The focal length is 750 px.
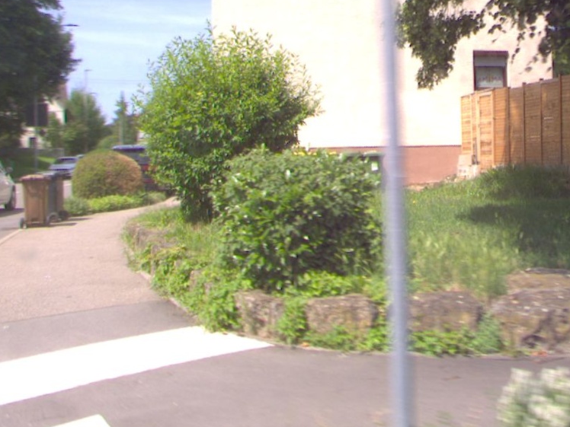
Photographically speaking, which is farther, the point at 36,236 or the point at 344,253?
the point at 36,236

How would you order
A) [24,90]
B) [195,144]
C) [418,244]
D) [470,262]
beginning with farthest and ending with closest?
[24,90]
[195,144]
[418,244]
[470,262]

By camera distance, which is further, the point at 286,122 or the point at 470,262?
the point at 286,122

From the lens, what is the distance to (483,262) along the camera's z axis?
5.62 meters

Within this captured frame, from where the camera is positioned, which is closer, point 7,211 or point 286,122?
point 286,122

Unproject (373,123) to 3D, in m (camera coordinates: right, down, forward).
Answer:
(2.26, -2.17, 18.74)

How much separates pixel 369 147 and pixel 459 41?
10432 millimetres

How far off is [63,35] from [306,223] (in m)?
57.1

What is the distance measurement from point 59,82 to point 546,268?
56941 millimetres

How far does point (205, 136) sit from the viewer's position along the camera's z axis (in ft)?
34.3

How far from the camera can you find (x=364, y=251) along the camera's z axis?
6216 millimetres

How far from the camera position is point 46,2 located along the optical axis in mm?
49864

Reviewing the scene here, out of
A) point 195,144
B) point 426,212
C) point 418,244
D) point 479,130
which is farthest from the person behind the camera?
point 479,130

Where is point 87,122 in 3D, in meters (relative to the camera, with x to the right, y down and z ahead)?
(-20.63, -9.44, 83.27)

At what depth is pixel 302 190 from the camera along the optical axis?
6.02m

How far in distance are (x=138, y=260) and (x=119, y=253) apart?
1101 millimetres

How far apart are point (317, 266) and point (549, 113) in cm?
948

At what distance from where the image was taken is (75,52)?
5841 cm

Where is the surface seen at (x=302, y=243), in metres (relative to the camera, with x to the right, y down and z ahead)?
(0.16, 0.22, 6.03)

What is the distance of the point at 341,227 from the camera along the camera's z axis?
6.16m

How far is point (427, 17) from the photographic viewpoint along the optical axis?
27.0 ft

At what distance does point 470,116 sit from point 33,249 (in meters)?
11.0

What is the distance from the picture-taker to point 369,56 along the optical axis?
734 inches
